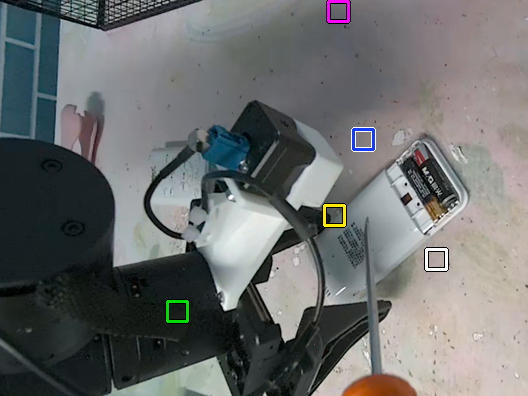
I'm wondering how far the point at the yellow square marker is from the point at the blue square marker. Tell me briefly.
roughly 2.4 inches

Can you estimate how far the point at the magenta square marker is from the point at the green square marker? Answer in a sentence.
It's about 10.0 inches.

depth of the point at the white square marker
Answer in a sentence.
The depth is 11.1 inches.

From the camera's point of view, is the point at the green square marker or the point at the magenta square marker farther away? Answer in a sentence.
The point at the magenta square marker is the more distant one.

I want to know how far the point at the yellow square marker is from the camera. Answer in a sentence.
The depth is 13.8 inches.

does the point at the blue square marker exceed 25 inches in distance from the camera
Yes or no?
No

